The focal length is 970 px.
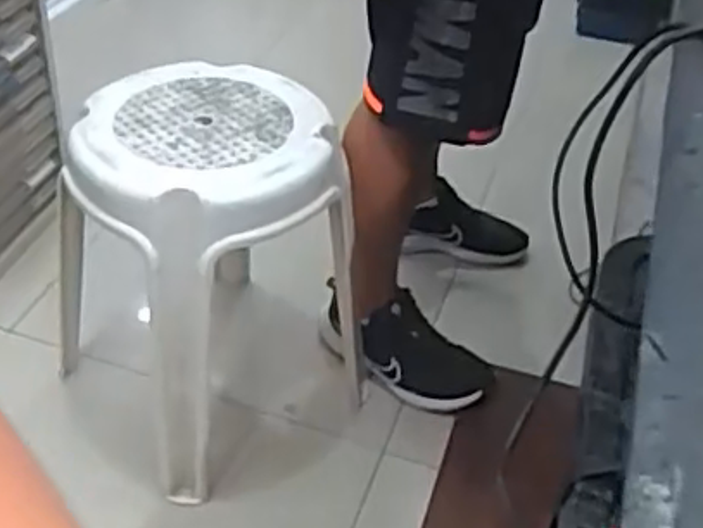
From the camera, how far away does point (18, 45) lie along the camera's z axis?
4.971 feet

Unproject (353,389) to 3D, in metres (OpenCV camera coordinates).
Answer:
(0.001, 0.180, 1.424)

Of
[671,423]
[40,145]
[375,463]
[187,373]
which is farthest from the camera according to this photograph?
[40,145]

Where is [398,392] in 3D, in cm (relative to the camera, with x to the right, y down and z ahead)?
(6.5, 18.2, 140.0)

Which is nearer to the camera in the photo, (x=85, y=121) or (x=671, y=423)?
(x=671, y=423)

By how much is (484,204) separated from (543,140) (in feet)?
0.479

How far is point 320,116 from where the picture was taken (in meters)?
1.166

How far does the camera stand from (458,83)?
3.610ft

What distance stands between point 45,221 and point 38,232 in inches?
0.88

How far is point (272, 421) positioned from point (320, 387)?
0.287ft

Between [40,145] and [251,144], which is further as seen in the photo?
[40,145]

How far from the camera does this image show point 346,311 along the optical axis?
138.4 cm

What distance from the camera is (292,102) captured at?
1.203 meters

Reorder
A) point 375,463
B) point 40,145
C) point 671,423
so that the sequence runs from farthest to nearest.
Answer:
point 40,145
point 375,463
point 671,423

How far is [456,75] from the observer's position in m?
1.093

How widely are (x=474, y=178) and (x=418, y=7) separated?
23.11 inches

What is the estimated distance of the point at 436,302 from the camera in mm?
1635

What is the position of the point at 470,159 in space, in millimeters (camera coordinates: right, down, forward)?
(197, -176, 1622)

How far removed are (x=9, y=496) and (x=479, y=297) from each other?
4.715ft

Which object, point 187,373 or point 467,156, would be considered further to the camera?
point 467,156

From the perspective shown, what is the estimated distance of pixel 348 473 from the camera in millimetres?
1342

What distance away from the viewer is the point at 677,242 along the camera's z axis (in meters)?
0.477

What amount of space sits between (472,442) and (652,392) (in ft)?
3.179
